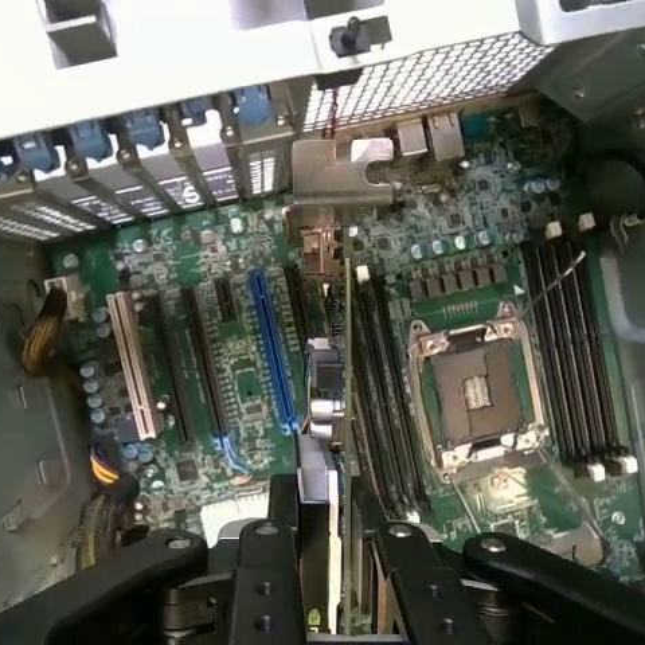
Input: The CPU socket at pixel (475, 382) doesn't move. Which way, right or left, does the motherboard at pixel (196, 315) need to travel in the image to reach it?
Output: Right.
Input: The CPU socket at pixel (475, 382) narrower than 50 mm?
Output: No.
